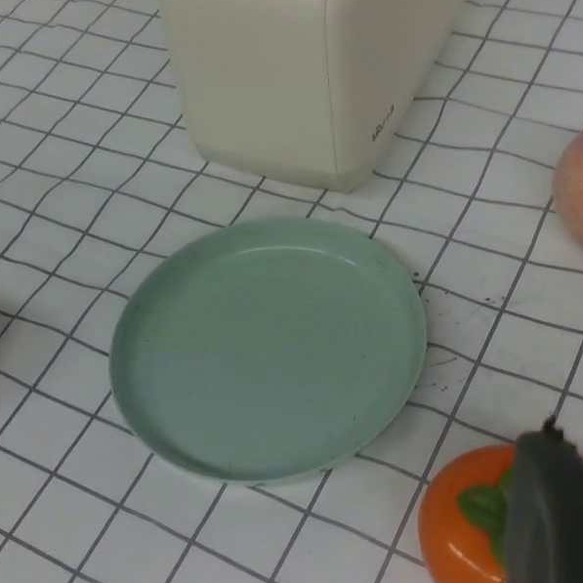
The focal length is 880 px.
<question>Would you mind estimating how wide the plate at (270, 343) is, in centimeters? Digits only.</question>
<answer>18.6</answer>
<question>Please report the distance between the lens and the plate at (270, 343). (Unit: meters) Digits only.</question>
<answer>0.532</answer>
